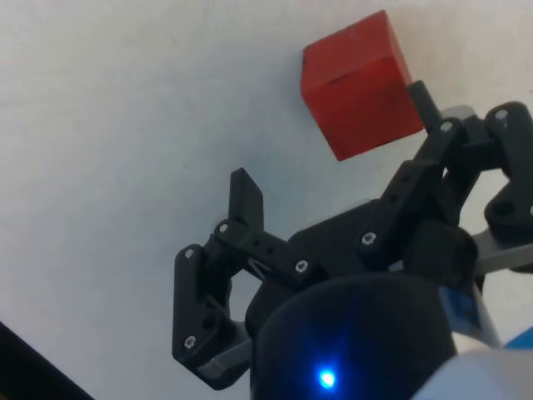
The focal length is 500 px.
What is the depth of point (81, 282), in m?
0.463
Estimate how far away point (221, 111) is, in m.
0.324
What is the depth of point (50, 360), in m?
0.564
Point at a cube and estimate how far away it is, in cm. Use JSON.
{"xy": [359, 86], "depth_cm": 24.2}
